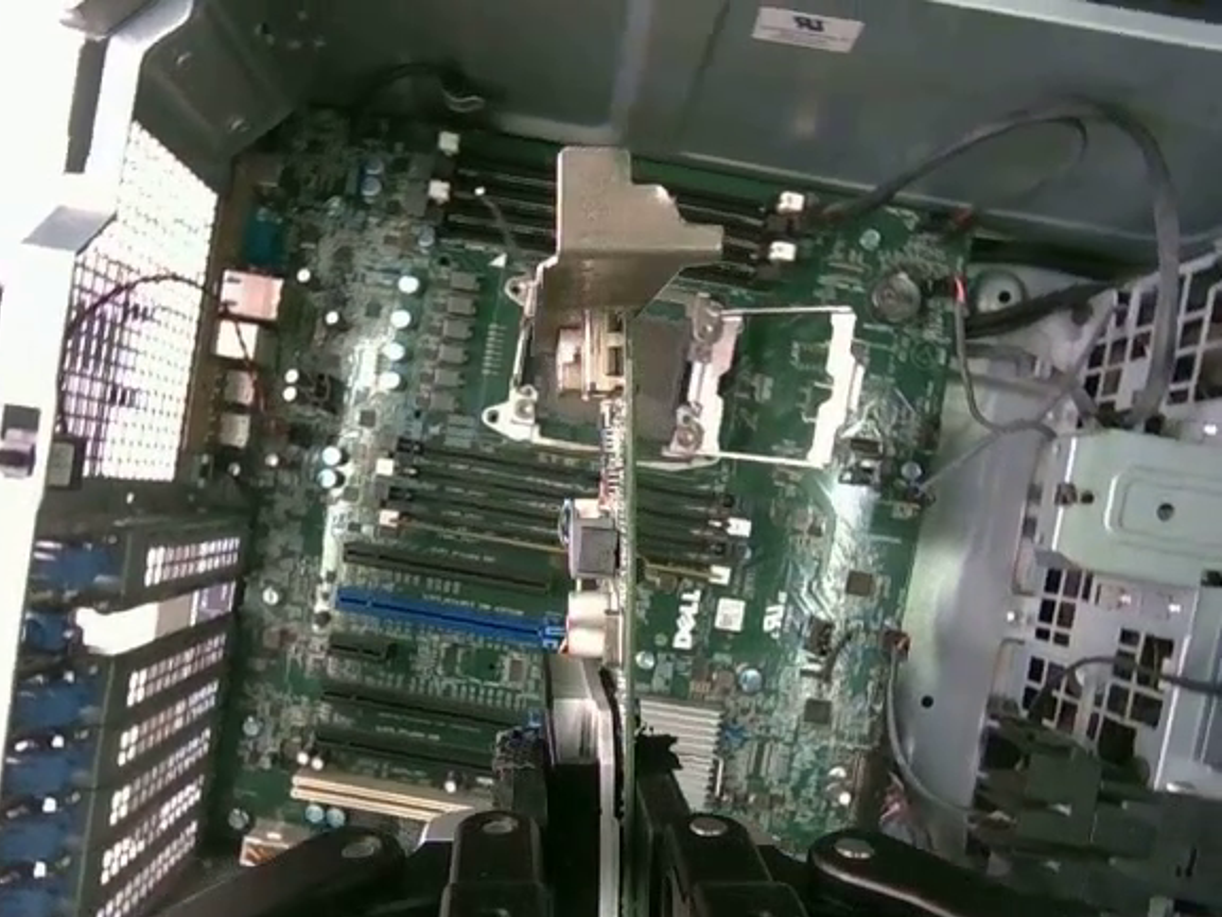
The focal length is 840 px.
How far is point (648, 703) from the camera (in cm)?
35.8
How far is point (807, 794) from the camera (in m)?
0.361
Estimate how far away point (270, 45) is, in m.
0.274
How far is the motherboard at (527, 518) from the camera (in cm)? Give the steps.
Actual size ≈ 29.2 cm
Opposite edges: (234, 477), (909, 573)
Apparent size = √((909 − 234)² + (573 − 477)²) = 682 px
Depth = focal length × actual size ÷ apparent size = 840 × 29.2 ÷ 682 = 36.0 cm
